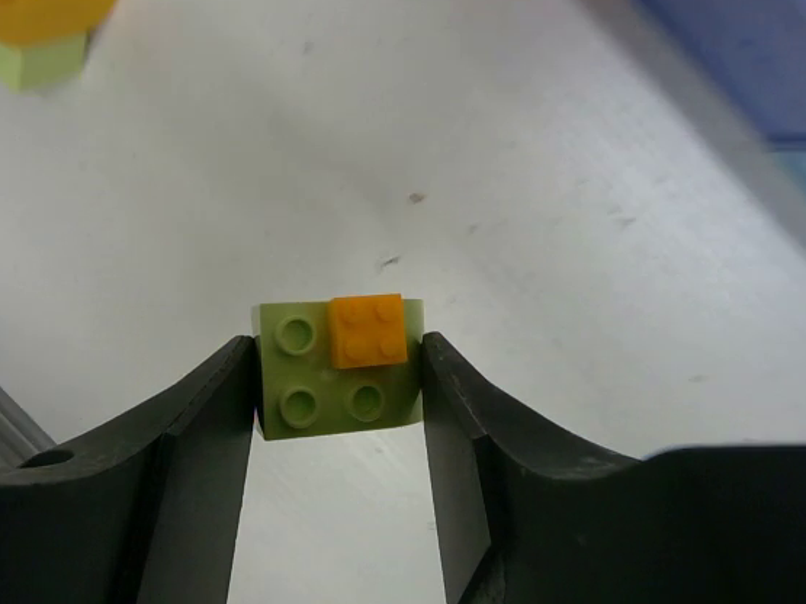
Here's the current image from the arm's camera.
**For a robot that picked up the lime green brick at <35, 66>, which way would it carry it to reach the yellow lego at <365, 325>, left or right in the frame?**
right

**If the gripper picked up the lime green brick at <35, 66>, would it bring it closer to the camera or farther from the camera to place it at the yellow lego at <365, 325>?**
closer

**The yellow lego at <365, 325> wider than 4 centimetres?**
no

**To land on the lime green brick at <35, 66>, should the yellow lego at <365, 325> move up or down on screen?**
up

